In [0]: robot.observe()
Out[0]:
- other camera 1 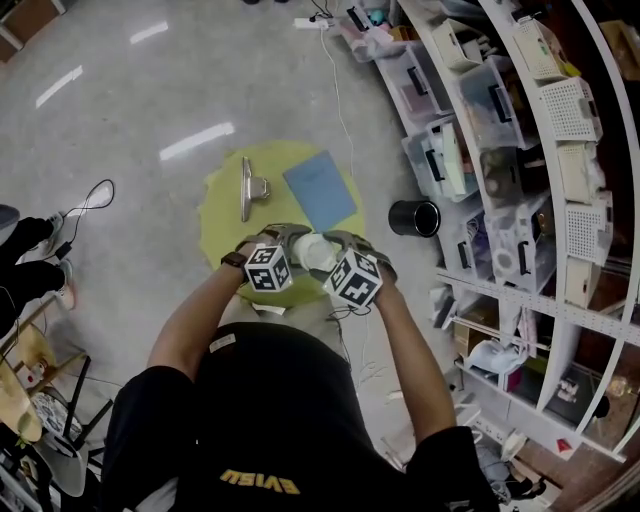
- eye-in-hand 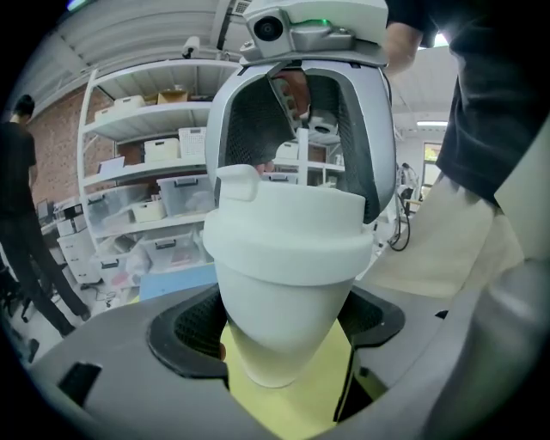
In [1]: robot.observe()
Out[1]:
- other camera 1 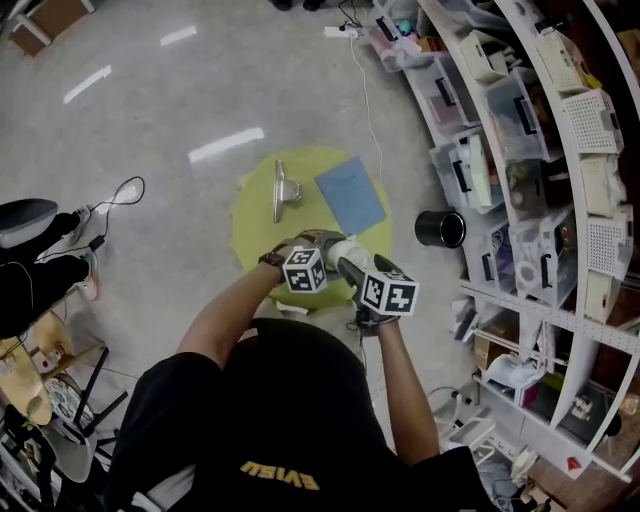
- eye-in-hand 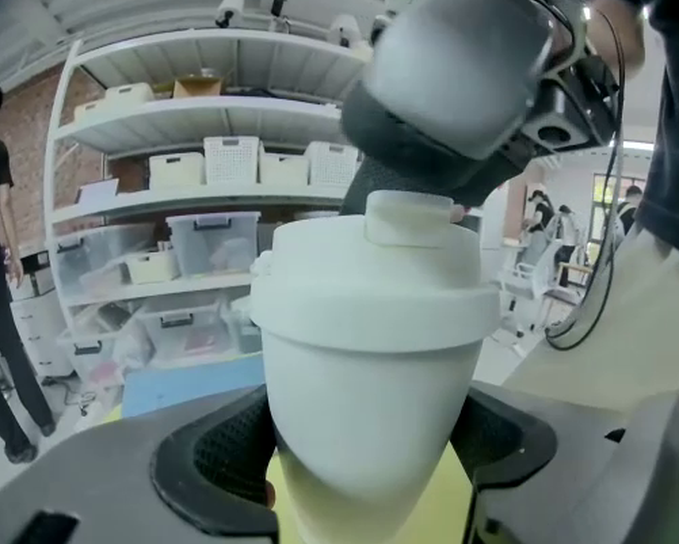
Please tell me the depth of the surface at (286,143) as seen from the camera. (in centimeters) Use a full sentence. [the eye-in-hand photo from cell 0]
The surface at (286,143) has a depth from the camera of 108.5 cm.
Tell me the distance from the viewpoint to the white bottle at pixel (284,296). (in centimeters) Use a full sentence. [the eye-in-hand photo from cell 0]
By my estimate, the white bottle at pixel (284,296) is 6.4 cm from the camera.
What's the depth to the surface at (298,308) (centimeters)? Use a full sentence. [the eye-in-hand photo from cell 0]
The camera's distance to the surface at (298,308) comes out to 6.7 cm.
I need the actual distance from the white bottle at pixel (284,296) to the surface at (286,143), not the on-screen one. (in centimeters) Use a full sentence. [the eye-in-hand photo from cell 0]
The 3D distance between the white bottle at pixel (284,296) and the surface at (286,143) comes to 125.9 cm.
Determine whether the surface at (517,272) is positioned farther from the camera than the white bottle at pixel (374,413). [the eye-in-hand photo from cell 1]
Yep.
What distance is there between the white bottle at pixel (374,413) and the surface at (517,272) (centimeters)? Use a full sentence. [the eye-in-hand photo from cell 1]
distance from the white bottle at pixel (374,413) to the surface at (517,272) is roughly 223.4 cm
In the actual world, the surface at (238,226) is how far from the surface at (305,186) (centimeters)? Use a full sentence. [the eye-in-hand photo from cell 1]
The real-world distance between the surface at (238,226) and the surface at (305,186) is approximately 38.3 cm.
